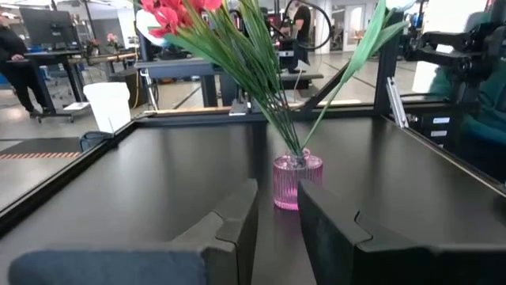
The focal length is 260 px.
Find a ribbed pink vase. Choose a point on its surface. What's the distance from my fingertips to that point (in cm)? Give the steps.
Where the fingertips would meet: at (279, 189), depth ≈ 11.0 cm
Ribbed pink vase: at (296, 169), depth ≈ 33.1 cm
Forward = object depth − fingertip depth = 33.1 − 11.0 = 22.1 cm
Right of the fingertips ≈ 4.3 cm
Down from the fingertips ≈ 1.2 cm
Straight-line distance = √(forward² + right² + down²) = √(22.1² + 4.3² + 1.2²) = 22.5 cm
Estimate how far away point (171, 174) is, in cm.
48.0
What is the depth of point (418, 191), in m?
0.391
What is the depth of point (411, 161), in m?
0.476
